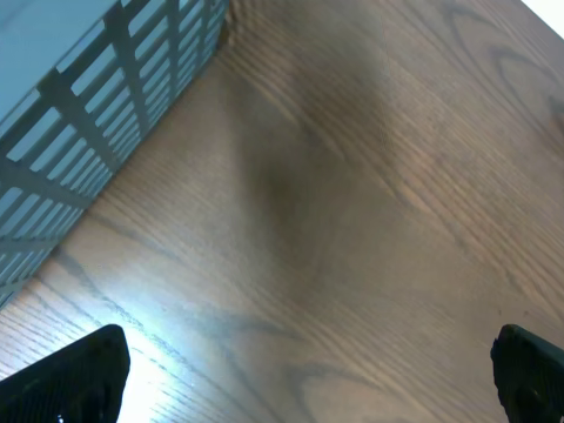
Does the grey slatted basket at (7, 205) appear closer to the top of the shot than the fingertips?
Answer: Yes
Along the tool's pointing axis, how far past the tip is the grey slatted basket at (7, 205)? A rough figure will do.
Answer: 4 in
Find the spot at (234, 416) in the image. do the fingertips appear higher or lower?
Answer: Higher
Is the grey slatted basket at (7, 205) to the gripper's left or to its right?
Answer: Left
